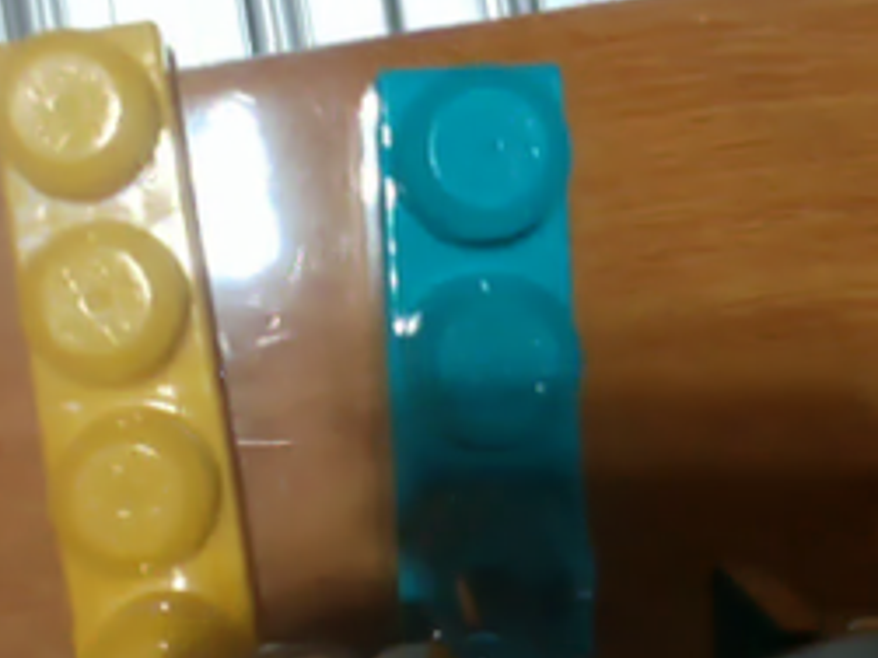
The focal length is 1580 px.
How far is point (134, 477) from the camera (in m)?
0.254
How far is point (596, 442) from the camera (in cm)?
29.5
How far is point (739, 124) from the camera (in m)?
0.298
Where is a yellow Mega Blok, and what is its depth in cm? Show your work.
Position in the image: (145, 509)
Opposite edges: (35, 390), (215, 362)
Span in the image = √((215 − 35)² + (390 − 362)²) = 182 px
Physical span ≈ 3.1 cm
Depth = focal length × physical span / span in the image = 1580 × 3.1 / 182 = 26.9 cm
